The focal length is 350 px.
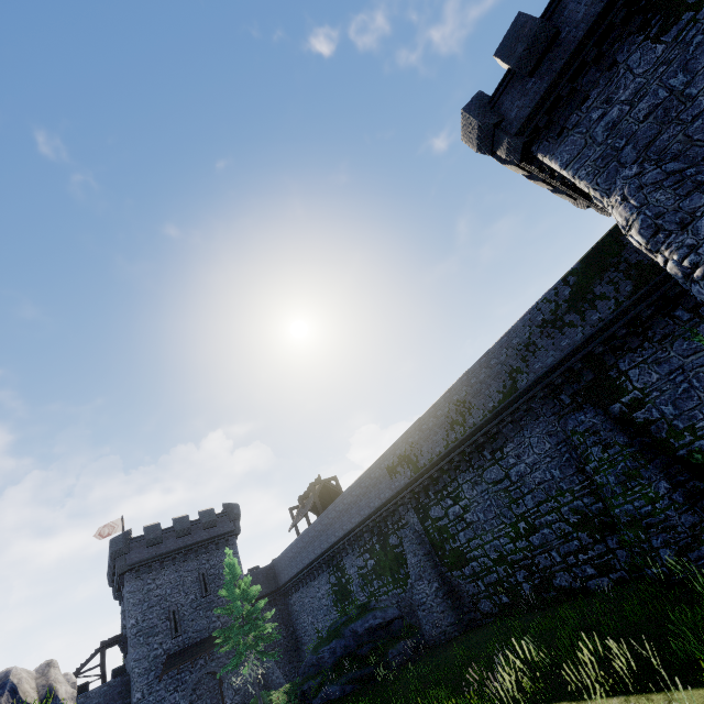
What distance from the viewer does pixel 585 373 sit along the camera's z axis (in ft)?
47.4

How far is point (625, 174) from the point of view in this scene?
1071 cm

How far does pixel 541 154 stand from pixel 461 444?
45.0 ft

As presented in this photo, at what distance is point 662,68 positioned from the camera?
33.1 ft

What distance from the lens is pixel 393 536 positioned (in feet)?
78.8

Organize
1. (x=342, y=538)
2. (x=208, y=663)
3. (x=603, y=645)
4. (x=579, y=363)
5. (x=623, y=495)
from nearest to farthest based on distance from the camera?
(x=603, y=645) → (x=623, y=495) → (x=579, y=363) → (x=342, y=538) → (x=208, y=663)

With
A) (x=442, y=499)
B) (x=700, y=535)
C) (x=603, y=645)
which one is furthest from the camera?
(x=442, y=499)

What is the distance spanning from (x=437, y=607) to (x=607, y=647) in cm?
1277

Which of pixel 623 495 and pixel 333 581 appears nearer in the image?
pixel 623 495

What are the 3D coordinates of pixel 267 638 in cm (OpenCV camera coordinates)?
(-625, 2129, 2616)

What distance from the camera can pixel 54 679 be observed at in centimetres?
1110

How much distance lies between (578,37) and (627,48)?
155cm

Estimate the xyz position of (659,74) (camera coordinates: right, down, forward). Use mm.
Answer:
(8857, -8002, 10141)

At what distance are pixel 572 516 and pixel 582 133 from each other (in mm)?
14796

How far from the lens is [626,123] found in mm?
10781

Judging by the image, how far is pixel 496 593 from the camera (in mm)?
17953

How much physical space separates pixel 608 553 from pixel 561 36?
62.3ft

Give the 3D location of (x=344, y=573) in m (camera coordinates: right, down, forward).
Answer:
(-0.58, 18.08, 28.72)

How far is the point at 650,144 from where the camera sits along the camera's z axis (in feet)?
33.9

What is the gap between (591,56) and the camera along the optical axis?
36.7 feet

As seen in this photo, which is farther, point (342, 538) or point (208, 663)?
point (208, 663)

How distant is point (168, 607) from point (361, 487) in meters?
21.9

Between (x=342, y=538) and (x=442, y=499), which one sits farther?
(x=342, y=538)
